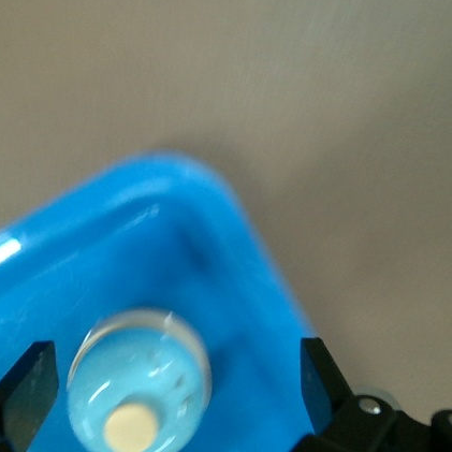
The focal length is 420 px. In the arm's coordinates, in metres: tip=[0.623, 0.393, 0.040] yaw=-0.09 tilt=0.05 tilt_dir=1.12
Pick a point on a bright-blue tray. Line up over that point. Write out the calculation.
Bright-blue tray: at (154, 234)
Where the gripper would land: (179, 335)
Error right in the image ≈ -0.013 m
Error up in the image ≈ 0.039 m
Image right, in the arm's axes = (cos(yaw), sin(yaw)) = (cos(-0.09), sin(-0.09)) = (0.996, -0.090)
Image up, in the arm's axes = (-sin(yaw), cos(yaw)) = (0.090, 0.996)
Move = error right × image right + error up × image up = -0.013 × (0.996, -0.090) + 0.039 × (0.090, 0.996) = (-0.009, 0.040) m
Target = tip + move = (0.623, 0.393) + (-0.009, 0.040) = (0.614, 0.433) m
Length of the move = √((-0.009)² + 0.040²) = 0.041 m
Lined up to begin with (within 0.02 m)? 0.041 ≥ 0.02, so no
